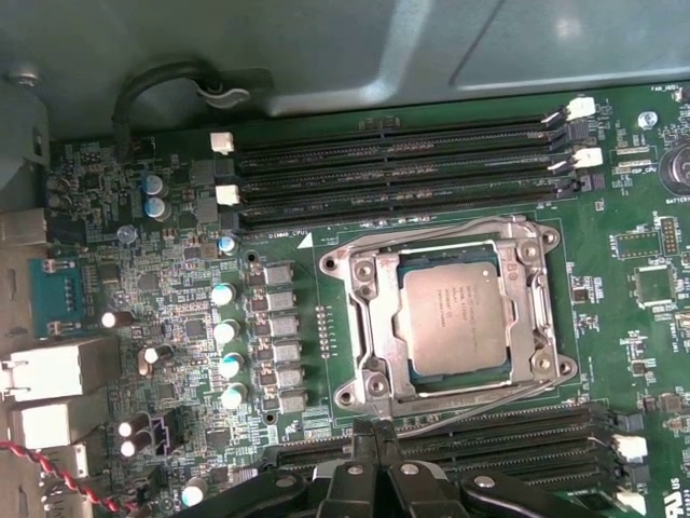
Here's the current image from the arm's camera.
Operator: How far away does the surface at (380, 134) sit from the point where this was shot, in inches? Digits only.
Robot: 7.0
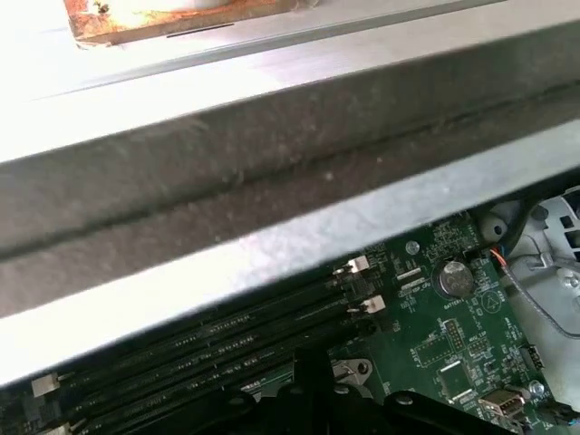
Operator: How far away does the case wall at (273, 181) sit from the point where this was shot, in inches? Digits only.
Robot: 1.4
